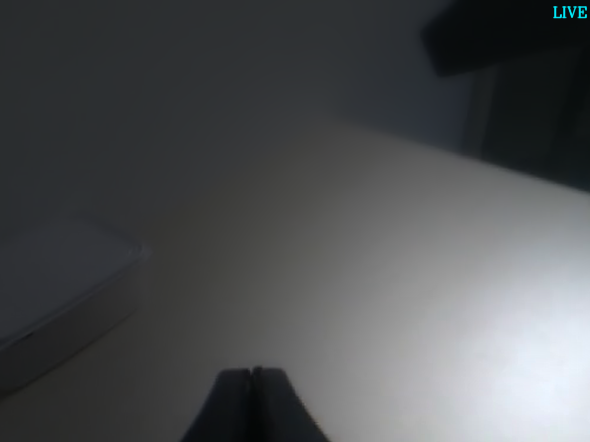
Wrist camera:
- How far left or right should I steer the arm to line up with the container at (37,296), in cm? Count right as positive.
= -18.8
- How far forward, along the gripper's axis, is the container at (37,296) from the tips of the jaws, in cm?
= 37.5
